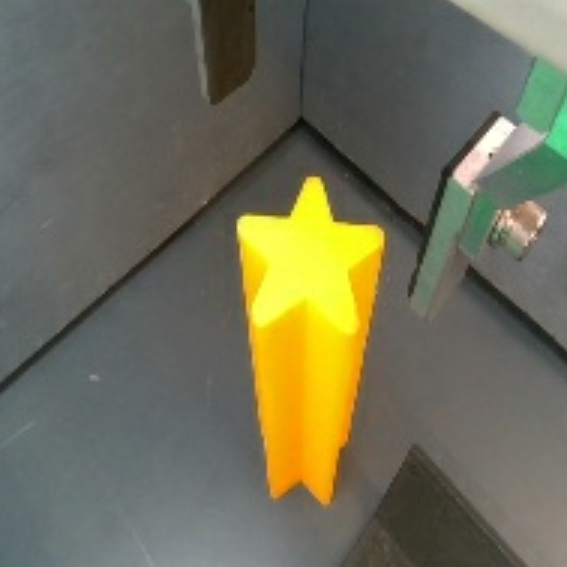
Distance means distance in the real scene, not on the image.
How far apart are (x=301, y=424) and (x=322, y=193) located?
0.091 meters

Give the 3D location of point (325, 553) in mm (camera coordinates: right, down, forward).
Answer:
(23, 113, 264)

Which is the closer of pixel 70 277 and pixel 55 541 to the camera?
pixel 55 541

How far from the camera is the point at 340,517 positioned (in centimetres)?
27.2

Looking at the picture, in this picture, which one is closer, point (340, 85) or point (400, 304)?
point (400, 304)

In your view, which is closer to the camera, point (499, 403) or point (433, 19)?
point (499, 403)

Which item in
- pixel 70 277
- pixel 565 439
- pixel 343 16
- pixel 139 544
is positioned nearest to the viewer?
pixel 139 544

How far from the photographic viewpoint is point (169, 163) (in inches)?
13.77

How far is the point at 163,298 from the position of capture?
0.338 metres

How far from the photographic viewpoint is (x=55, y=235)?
31.4 cm

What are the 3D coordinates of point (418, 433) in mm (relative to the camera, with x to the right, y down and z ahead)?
(84, 70, 292)

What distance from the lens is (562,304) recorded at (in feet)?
0.992

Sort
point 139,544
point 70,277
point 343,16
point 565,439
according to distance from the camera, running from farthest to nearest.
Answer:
point 343,16, point 70,277, point 565,439, point 139,544

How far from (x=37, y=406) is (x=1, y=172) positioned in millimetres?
114

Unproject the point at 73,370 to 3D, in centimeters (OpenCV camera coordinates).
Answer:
(-14.0, 4.3, 31.5)

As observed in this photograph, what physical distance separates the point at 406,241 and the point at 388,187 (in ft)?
0.115

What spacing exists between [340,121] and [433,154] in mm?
82

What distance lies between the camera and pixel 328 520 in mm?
271

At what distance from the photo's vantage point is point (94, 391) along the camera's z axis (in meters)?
0.308

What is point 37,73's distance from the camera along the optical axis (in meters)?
0.302

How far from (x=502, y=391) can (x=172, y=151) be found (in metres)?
0.262

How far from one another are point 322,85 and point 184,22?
4.63 inches

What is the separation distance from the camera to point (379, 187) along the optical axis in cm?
37.9
